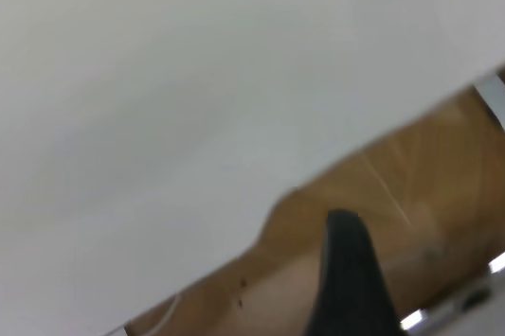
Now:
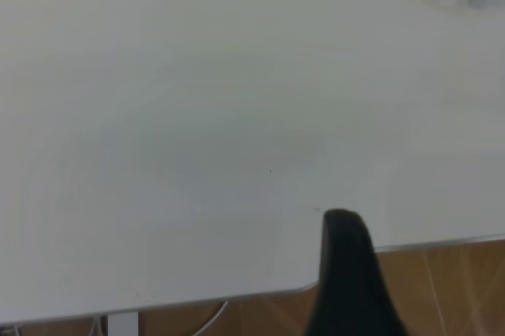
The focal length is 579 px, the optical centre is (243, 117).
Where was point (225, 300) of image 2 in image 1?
[172, 295]
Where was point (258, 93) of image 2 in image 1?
[124, 77]
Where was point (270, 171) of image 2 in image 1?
[167, 152]
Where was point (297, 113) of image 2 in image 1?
[172, 82]
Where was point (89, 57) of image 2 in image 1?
out of view
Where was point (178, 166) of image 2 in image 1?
[72, 185]
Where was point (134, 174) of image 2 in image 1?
[29, 213]
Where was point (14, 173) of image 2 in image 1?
out of view
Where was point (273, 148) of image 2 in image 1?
[161, 127]
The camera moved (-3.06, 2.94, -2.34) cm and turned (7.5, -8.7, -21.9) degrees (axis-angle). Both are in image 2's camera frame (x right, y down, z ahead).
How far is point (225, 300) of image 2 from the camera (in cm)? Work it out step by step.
Same point in image 1: (172, 295)
Lens distortion: small
Without the rotation = (172, 295) rotated by (-7.5, 8.7, 21.9) degrees = (179, 352)
Parallax in y = 352 - 300 = 52 px
Pixels from centre = 352 - 117 = 235 px
Depth = (focal length · move down - pixels from centre · move ahead) / parallax = (579 · 2.94 - 235 · (-2.34)) / 52 = (1702.26 - (-549.9)) / 52 = 2252.16 / 52 = 43.3 cm
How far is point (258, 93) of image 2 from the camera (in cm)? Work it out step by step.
Same point in image 1: (124, 77)
Lens distortion: small
Without the rotation = (124, 77) rotated by (-7.5, 8.7, 21.9) degrees = (221, 127)
Parallax in x = 221 - 258 = -37 px
Pixels from centre = 221 - 243 = -22 px
Depth = (focal length · move right - pixels from centre · move ahead) / parallax = (579 · (-3.06) - (-22) · (-2.34)) / (-37) = (-1771.74 - 51.48) / (-37) = -1823.22 / (-37) = 49.3 cm
